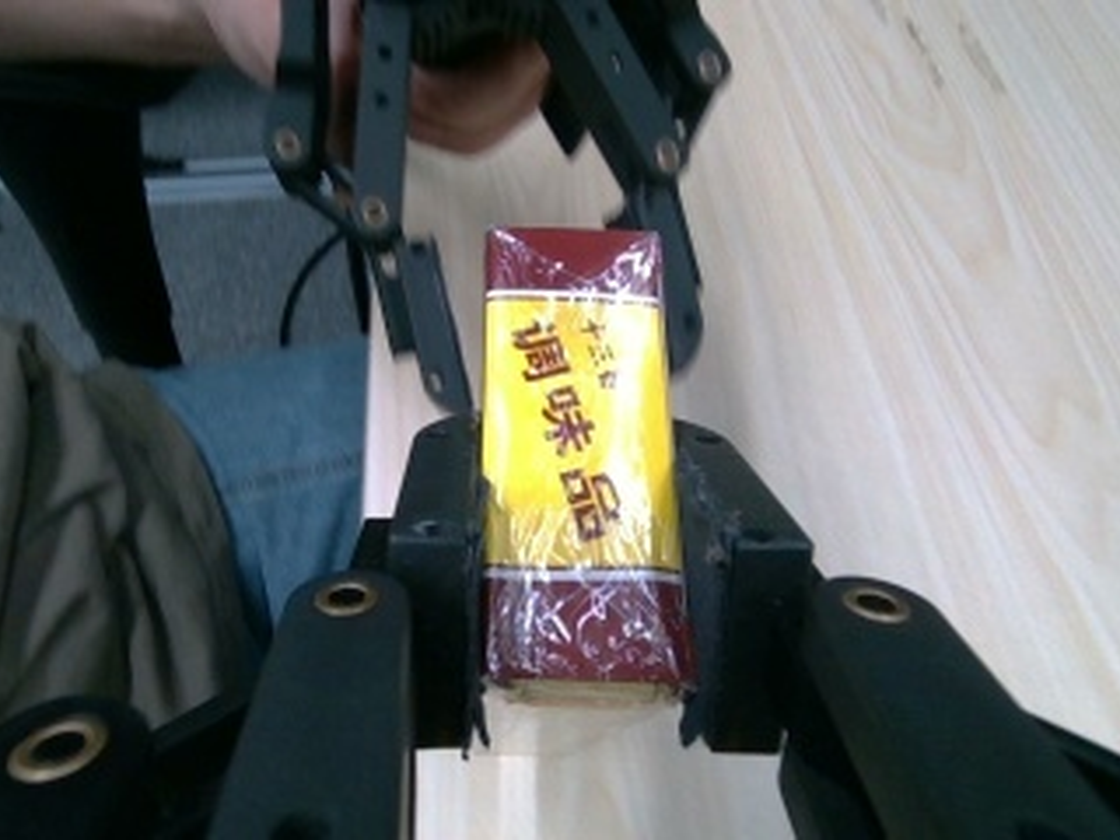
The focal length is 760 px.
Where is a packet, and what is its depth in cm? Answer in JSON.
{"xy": [586, 593], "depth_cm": 8.5}
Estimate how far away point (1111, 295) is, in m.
0.29
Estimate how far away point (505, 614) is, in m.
0.08
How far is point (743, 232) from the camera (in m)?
0.32
